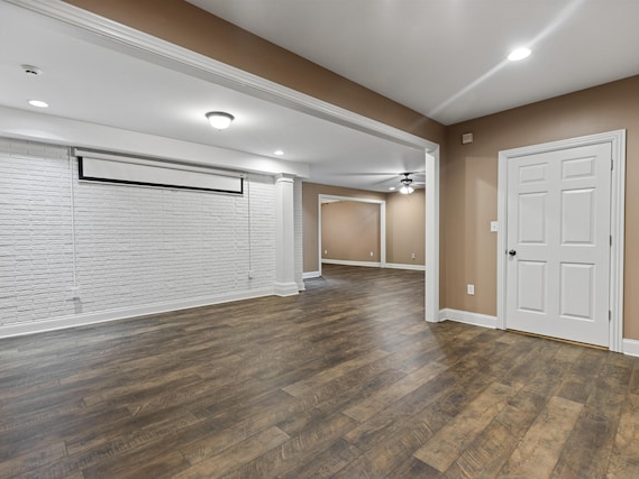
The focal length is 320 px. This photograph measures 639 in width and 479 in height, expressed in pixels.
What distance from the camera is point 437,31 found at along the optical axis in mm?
2343

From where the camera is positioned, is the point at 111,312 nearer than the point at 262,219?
Yes

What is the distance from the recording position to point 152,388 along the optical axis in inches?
95.9

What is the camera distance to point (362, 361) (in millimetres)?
2951

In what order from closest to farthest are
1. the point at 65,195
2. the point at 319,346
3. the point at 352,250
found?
the point at 319,346 < the point at 65,195 < the point at 352,250

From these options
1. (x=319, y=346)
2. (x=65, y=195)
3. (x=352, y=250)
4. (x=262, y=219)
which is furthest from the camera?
(x=352, y=250)

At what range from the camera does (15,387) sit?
2.44 metres

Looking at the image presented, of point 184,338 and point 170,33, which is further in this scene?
point 184,338

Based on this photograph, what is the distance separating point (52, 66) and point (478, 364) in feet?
14.5

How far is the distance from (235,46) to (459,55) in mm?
1787

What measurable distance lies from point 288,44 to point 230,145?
289 centimetres

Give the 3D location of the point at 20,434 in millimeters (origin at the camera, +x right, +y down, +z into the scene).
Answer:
(-1768, 1156, 1868)

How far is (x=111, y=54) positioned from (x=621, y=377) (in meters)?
4.71

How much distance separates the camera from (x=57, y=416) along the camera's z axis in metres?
2.05

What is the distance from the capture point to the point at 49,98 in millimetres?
3212

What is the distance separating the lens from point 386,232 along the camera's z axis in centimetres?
1087

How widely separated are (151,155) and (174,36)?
3044mm

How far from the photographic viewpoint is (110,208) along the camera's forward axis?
438cm

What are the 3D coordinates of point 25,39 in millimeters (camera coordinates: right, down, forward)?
(-2064, -1400, 2216)

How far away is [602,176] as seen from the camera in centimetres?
323

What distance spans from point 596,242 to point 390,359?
237 cm

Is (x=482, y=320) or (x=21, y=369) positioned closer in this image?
(x=21, y=369)

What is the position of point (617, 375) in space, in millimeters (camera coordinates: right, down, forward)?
(2408, 1102, 2675)
